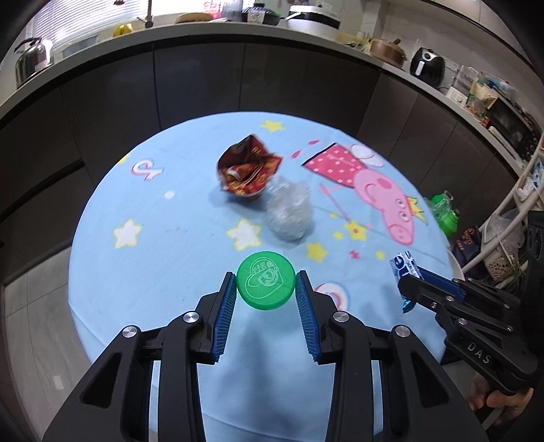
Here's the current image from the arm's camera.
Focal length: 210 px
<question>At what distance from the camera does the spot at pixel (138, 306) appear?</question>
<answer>I'd estimate 15.5 centimetres.</answer>
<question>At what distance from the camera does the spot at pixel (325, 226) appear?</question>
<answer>I'd estimate 24.1 centimetres.</answer>
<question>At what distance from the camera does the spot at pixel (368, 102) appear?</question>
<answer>I'd estimate 116.7 centimetres.</answer>
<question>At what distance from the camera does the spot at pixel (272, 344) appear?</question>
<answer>I'd estimate 15.5 centimetres.</answer>
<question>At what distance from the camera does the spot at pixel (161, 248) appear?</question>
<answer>I'd estimate 19.5 centimetres.</answer>
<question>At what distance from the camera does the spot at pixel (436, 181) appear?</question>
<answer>I'd estimate 99.9 centimetres.</answer>
